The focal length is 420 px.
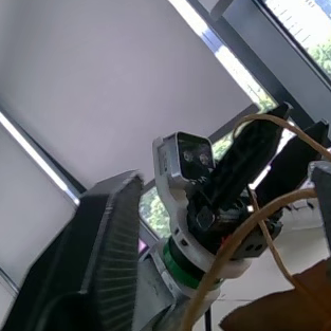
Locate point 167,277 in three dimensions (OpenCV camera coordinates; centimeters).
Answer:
(0.2, 8.5, 32.3)

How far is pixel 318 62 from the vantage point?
3.666ft

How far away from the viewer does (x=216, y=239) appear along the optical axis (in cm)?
30.5

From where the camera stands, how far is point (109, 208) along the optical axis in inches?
3.23

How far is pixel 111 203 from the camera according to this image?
0.083 meters

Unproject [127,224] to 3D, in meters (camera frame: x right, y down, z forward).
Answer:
(-0.008, 0.012, 0.087)

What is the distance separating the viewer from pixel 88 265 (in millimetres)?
71

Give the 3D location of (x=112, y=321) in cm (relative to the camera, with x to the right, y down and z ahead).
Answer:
(-0.9, 2.7, 7.5)

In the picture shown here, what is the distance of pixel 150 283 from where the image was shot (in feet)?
1.085

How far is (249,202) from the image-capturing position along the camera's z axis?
0.302m

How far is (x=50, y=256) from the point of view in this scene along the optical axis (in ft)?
0.243

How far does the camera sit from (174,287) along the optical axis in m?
0.320
